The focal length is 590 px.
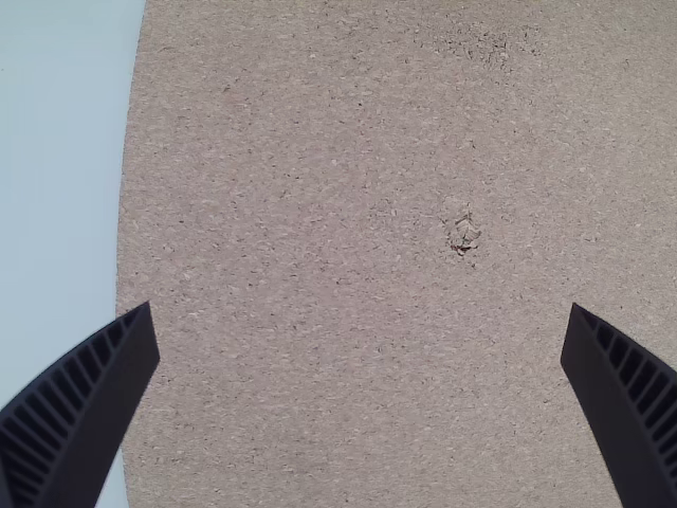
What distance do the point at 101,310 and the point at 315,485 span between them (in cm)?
10.0

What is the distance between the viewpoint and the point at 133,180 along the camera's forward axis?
18.8 cm

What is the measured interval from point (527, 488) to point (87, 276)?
186 millimetres

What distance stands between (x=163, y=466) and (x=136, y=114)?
128 millimetres

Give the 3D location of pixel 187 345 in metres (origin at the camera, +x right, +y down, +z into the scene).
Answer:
(-0.061, 0.028, 0.192)

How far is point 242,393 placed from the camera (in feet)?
0.64

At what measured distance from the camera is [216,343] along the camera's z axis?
0.632ft

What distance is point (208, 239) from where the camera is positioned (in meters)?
0.19

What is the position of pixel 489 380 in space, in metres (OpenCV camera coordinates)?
(0.045, 0.042, 0.204)

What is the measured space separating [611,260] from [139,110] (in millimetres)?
185

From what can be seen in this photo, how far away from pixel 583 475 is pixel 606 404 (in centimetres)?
12.9

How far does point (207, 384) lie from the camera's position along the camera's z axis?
19.3 centimetres

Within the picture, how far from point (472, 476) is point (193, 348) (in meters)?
0.11

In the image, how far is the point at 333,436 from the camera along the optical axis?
0.651 ft

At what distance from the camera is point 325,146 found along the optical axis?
194 millimetres

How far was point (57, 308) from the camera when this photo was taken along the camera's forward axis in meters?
0.19

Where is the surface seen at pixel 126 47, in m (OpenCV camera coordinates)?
(-0.089, -0.081, 0.187)

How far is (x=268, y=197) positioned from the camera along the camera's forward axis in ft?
0.63
